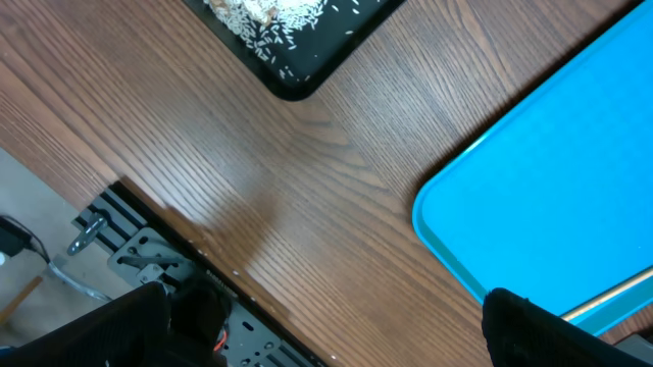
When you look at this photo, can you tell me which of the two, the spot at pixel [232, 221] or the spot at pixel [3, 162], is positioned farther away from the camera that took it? the spot at pixel [3, 162]
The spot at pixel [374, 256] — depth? around 38.1 centimetres
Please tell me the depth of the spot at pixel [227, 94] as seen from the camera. around 32.0 centimetres
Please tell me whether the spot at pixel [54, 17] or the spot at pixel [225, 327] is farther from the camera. the spot at pixel [225, 327]
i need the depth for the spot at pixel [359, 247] around 37.7 centimetres
